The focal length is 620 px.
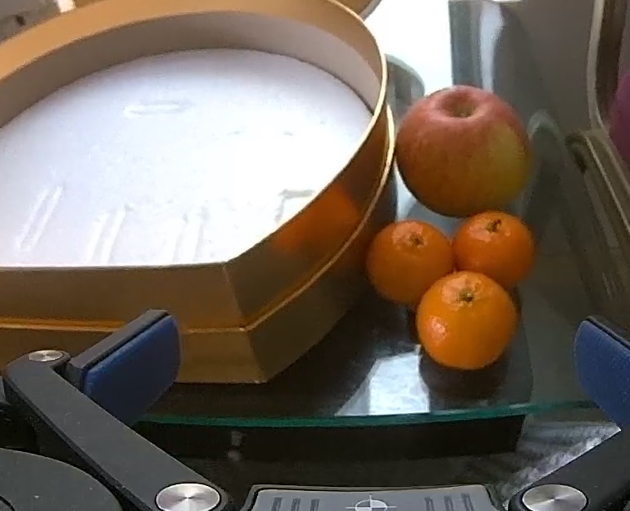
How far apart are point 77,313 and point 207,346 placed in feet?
0.211

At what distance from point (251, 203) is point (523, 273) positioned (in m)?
0.179

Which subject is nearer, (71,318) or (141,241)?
(71,318)

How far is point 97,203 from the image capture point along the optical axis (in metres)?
0.414

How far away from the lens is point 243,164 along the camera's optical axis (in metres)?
0.430

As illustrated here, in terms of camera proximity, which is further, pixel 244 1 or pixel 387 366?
pixel 244 1

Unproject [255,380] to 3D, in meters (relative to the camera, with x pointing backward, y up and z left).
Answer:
(-0.315, -0.064, 0.031)

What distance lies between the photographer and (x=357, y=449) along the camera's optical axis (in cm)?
32.1

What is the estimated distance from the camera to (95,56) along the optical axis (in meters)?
0.505

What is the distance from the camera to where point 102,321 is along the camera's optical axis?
0.276 meters

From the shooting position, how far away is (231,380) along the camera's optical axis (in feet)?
1.051

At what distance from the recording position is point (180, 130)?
1.505ft

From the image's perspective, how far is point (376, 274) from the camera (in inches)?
12.82

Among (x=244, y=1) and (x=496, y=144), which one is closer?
(x=496, y=144)

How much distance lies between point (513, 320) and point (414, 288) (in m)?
0.055

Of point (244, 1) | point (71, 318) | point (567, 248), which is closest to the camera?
point (71, 318)

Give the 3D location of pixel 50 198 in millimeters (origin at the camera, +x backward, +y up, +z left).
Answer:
(-419, 37, 191)

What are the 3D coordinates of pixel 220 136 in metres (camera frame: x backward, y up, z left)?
(-0.451, 0.087, 0.070)

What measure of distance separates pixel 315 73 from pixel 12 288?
30.4cm

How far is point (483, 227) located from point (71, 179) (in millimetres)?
296

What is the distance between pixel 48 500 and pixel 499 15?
61.5 cm

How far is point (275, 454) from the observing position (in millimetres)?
326

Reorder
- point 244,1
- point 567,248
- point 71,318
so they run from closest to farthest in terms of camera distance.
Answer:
1. point 71,318
2. point 567,248
3. point 244,1
